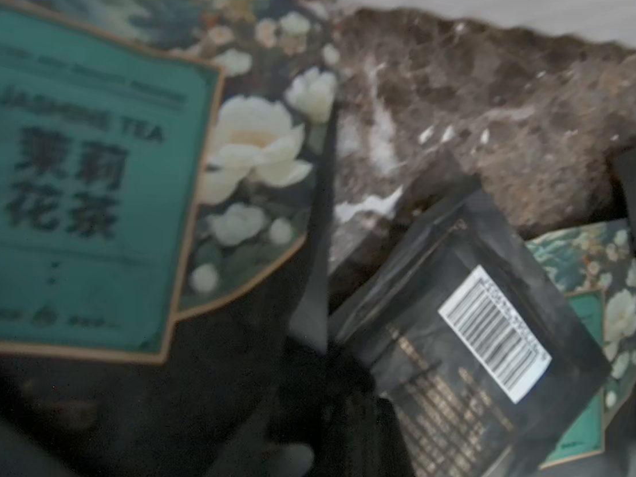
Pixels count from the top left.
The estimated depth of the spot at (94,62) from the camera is 6 cm.
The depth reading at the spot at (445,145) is 10 cm.
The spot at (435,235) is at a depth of 10 cm.
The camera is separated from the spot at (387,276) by 9 cm.
